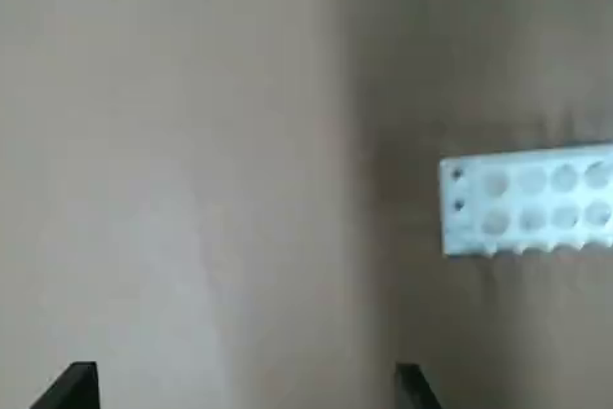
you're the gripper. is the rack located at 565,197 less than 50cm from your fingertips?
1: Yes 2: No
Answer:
1
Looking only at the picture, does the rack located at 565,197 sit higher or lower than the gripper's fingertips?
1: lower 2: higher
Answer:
2
